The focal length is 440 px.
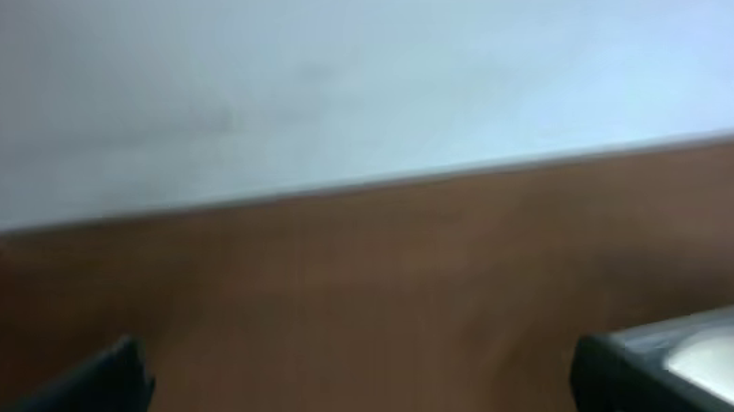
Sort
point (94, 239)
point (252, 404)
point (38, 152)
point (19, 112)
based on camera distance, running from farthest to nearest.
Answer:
point (94, 239)
point (38, 152)
point (19, 112)
point (252, 404)

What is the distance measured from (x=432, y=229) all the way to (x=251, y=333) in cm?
23.3

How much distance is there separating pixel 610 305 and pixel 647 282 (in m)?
0.047

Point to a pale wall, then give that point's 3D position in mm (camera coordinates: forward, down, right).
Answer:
[335, 50], at (450, -159, -32)

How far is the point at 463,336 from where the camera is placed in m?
0.430

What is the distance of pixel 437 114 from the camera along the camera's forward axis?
1.697ft

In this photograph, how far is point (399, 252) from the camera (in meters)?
0.508

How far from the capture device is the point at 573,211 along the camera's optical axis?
50.7 cm

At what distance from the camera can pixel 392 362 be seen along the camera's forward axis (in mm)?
425

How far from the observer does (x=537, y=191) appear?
53.6cm

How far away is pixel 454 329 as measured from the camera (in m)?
0.437

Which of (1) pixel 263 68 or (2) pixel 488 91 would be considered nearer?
(1) pixel 263 68

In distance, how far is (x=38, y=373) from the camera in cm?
47.6

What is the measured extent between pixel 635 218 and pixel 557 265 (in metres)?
0.111

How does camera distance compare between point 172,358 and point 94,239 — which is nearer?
point 172,358

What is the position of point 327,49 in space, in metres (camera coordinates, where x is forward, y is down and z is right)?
(0.450, -0.160, -0.040)

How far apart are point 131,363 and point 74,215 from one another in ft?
2.120

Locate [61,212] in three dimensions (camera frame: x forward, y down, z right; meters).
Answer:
(0.613, 0.010, -0.428)
